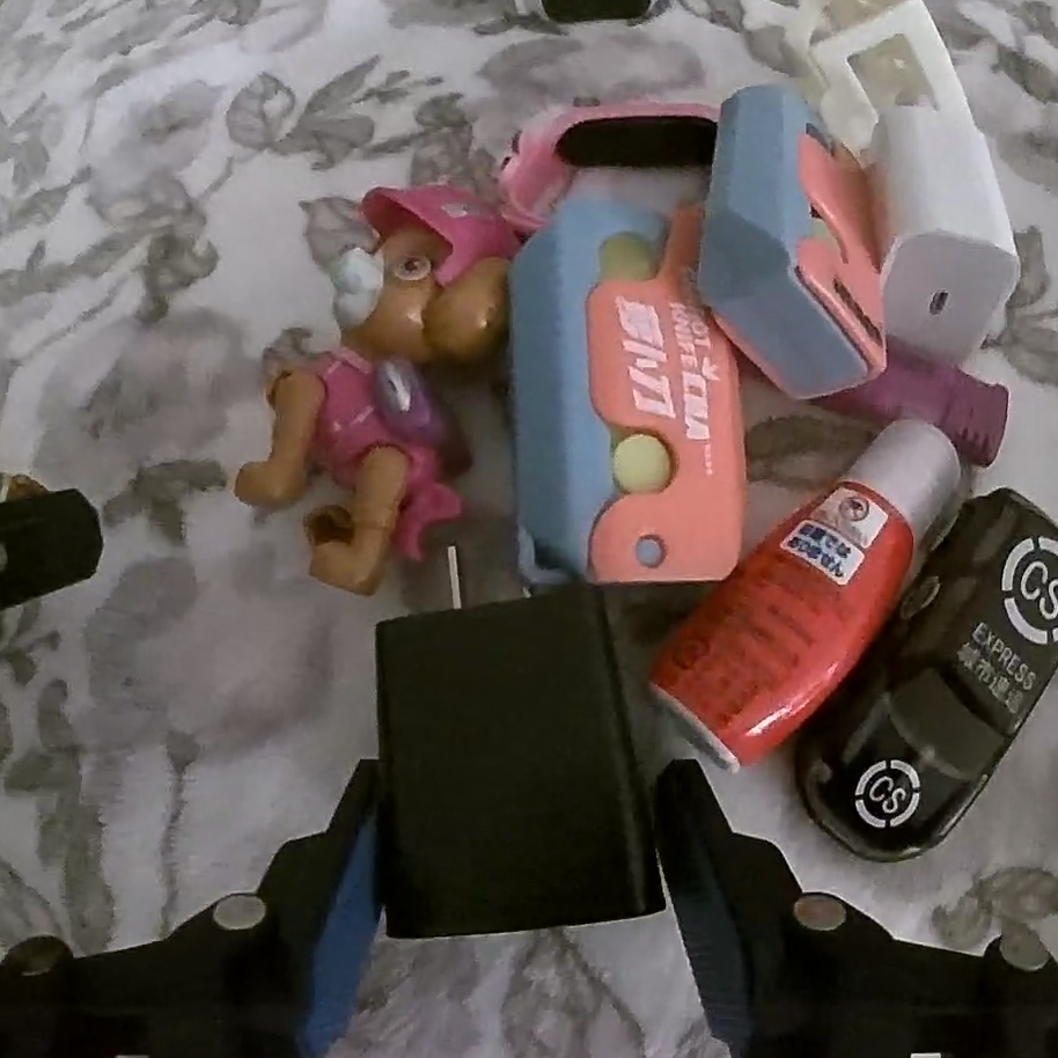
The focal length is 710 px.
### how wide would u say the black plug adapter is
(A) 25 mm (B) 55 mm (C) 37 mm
(C)

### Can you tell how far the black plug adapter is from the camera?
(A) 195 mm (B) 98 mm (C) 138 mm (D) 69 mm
(B)

